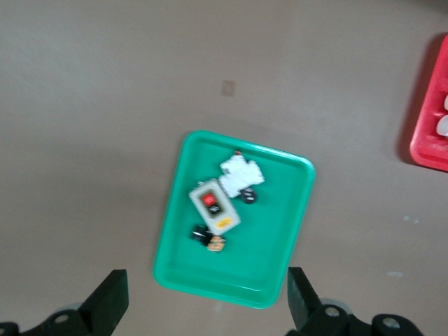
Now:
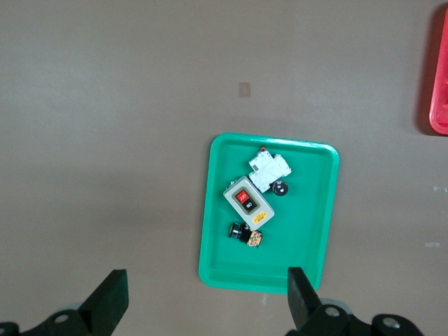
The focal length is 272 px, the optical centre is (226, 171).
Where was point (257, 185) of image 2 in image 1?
[226, 189]
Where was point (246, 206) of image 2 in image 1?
[212, 210]
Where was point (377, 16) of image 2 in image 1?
[375, 34]
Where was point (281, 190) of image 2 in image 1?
[250, 198]
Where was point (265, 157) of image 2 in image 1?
[239, 162]
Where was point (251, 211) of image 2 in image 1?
[216, 216]
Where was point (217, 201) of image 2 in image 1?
[183, 200]
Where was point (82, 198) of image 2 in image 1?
[41, 176]
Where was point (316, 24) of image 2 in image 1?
[311, 31]
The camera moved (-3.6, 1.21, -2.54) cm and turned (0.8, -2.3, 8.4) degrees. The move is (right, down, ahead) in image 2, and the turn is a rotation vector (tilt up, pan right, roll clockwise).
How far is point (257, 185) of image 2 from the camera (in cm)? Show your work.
Match in image 1: (226, 189)
Lens distortion: small
With the camera's turn undone = (226, 189) rotated by (-0.8, 2.3, -8.4) degrees = (240, 192)
Disparity in x = 240 - 257 = -17 px
Pixels from centre = 240 - 226 = 14 px
Depth = (focal length * move right - pixels from centre * move ahead) / disparity = (272 * (-3.6) - 14 * (-2.54)) / (-17) = (-979.2 - (-35.56)) / (-17) = -943.64 / (-17) = 55.5 cm
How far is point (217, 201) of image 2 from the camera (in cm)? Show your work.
Match in image 1: (183, 200)
Lens distortion: small
With the camera's turn undone = (183, 200) rotated by (-0.8, 2.3, -8.4) degrees = (199, 209)
Disparity in x = 199 - 217 = -18 px
Pixels from centre = 199 - 226 = -27 px
Depth = (focal length * move right - pixels from centre * move ahead) / disparity = (272 * (-3.6) - (-27) * (-2.54)) / (-18) = (-979.2 - 68.58) / (-18) = -1047.78 / (-18) = 58.2 cm
